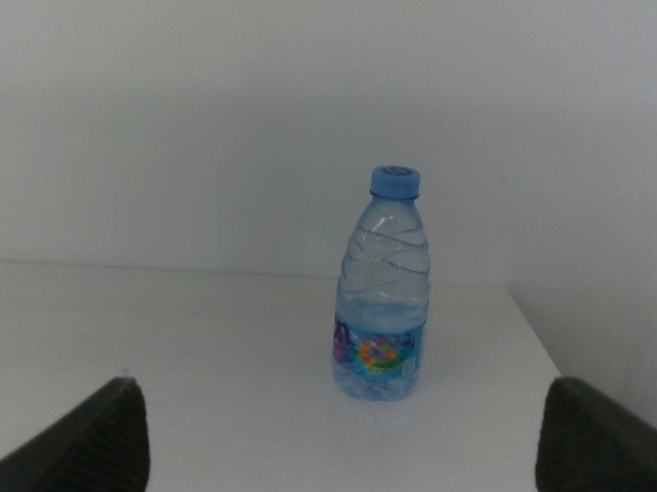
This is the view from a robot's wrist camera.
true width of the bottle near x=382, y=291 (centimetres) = 6
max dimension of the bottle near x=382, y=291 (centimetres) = 17
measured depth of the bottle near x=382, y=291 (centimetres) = 44
